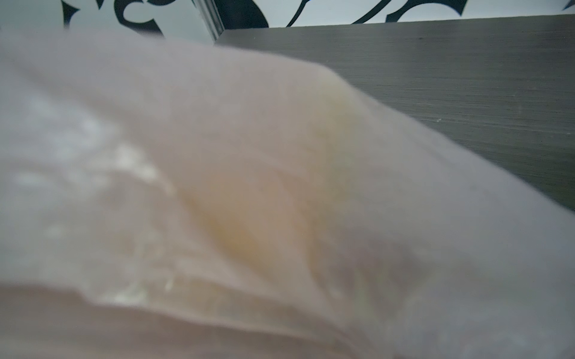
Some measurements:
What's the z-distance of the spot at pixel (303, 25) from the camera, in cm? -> 46.8
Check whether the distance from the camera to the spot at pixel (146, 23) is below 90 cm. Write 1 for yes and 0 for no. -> 1
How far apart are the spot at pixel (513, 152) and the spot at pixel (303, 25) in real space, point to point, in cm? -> 44.4
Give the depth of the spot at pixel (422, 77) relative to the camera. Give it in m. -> 0.296
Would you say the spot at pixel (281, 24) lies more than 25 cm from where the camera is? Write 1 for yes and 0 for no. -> 1
